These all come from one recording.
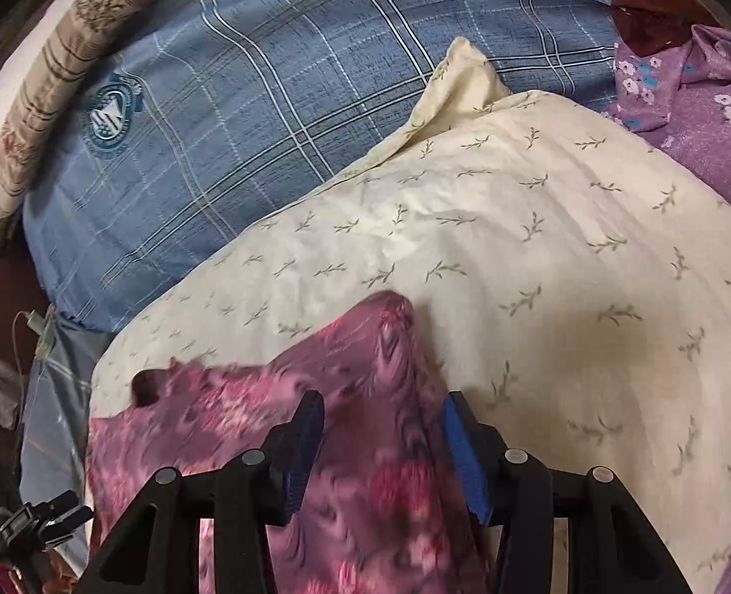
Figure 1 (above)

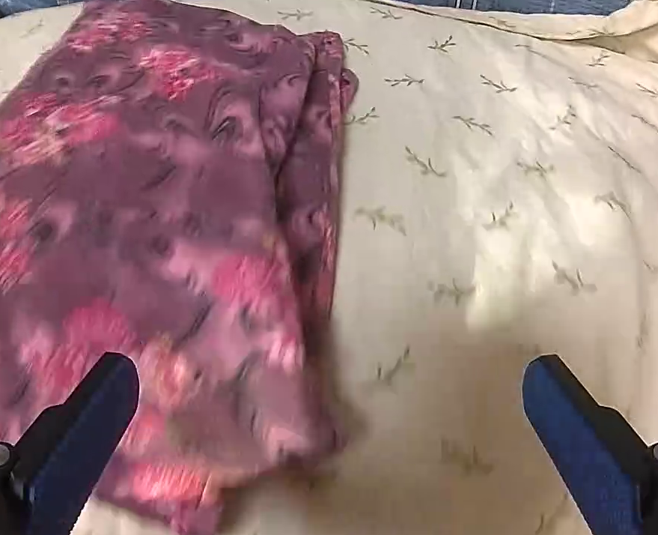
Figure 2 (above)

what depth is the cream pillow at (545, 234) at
235 millimetres.

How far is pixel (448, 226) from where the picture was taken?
238 millimetres.

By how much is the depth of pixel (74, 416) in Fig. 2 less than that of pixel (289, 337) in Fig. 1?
142 millimetres.

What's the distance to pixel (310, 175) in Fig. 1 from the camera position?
351 millimetres.

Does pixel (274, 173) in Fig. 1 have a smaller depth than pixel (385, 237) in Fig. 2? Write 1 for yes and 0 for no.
0

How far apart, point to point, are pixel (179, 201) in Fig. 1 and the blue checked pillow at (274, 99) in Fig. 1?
192 millimetres.

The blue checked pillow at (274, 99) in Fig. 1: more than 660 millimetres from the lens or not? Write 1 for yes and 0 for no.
0

